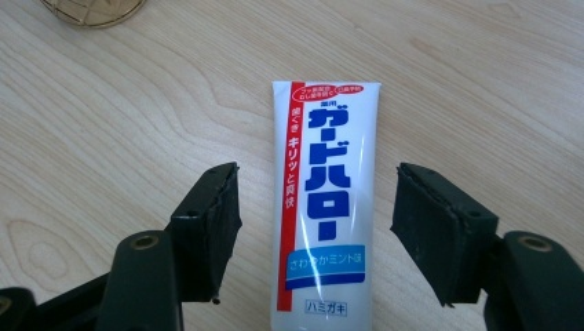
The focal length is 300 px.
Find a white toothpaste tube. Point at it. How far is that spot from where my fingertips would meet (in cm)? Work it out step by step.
Where the fingertips would meet: pixel (315, 182), depth: about 11.2 cm
White toothpaste tube: pixel (327, 207), depth: about 12.5 cm
Forward = object depth - fingertip depth = 12.5 - 11.2 = 1.3 cm
Right of the fingertips: about 0.6 cm
Down from the fingertips: about 1.1 cm
Total distance = sqrt(forward^2 + right^2 + down^2) = sqrt(1.3^2 + 0.6^2 + 1.1^2) = 1.8 cm
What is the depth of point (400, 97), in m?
0.178
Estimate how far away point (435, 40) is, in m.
0.191
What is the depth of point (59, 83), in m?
0.187
